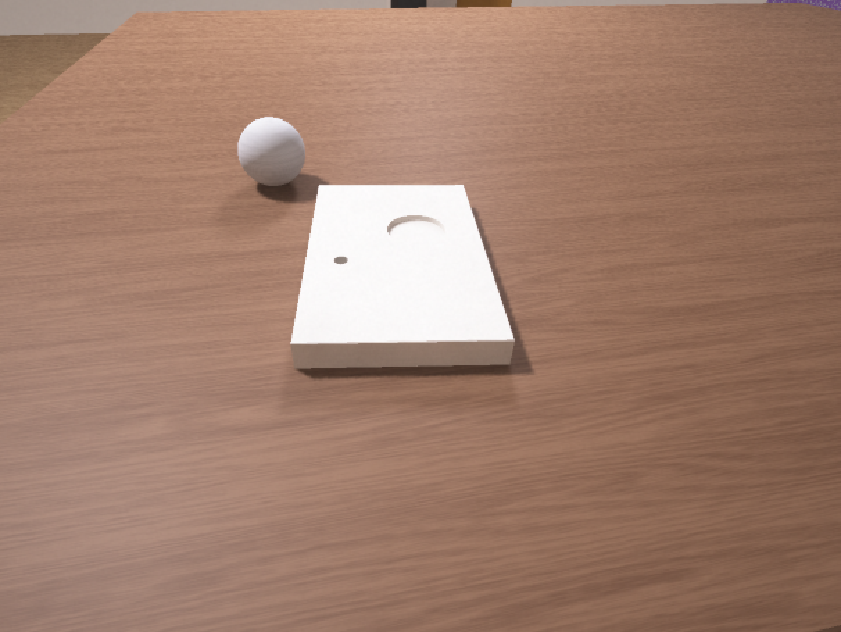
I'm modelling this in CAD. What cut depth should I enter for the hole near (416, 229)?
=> around 0.4 centimetres
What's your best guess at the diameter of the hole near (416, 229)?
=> around 3.5 centimetres
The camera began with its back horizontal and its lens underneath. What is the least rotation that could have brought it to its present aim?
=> around 50°
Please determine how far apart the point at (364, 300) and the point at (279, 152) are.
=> around 16.0 centimetres
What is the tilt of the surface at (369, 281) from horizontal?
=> around 0°
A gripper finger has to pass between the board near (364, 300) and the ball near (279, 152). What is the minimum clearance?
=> around 2.9 centimetres
